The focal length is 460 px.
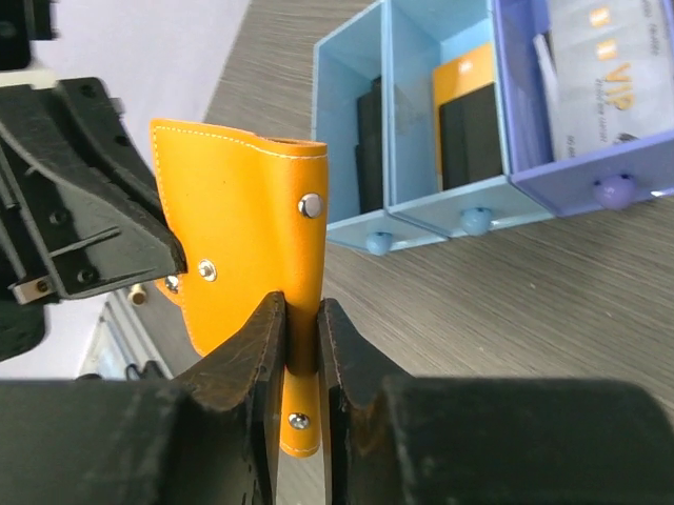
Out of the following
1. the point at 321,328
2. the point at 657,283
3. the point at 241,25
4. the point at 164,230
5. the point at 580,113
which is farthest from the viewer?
the point at 241,25

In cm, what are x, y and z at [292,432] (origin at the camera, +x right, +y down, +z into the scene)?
(-1.5, 5.8, 14.6)

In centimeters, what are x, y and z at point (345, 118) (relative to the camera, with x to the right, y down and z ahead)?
(0.7, -11.2, 38.2)

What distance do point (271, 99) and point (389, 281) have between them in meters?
0.288

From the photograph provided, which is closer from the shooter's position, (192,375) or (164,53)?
(192,375)

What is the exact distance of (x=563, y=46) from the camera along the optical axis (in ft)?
0.930

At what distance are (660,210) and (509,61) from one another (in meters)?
0.116

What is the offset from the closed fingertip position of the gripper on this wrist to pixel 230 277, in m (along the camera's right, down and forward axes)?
(-0.025, -0.009, 0.006)

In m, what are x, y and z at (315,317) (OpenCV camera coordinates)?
(-0.007, 0.019, 0.133)

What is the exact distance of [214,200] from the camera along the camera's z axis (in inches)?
5.67

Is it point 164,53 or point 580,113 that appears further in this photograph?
point 164,53

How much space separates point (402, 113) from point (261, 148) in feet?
0.697

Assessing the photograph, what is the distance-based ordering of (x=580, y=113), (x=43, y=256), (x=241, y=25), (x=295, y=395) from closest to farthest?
(x=295, y=395)
(x=43, y=256)
(x=580, y=113)
(x=241, y=25)

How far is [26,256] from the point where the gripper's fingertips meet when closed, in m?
0.147

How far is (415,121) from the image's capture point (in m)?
0.322

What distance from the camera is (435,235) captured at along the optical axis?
1.078 ft

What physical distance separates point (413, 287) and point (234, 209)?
234 millimetres

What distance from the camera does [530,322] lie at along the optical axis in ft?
0.949

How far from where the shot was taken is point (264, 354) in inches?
3.74

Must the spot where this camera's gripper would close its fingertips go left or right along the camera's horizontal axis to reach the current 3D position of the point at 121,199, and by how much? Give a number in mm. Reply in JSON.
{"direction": "left", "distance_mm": 76}

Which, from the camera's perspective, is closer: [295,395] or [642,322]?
[295,395]

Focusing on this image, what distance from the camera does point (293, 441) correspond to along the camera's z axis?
0.482 ft

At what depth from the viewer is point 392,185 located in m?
0.292

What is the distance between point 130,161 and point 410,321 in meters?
0.229

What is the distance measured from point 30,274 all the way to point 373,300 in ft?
0.803

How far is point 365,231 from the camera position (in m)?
0.320

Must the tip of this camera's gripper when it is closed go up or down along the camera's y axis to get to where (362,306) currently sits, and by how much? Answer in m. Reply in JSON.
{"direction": "down", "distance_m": 0.028}
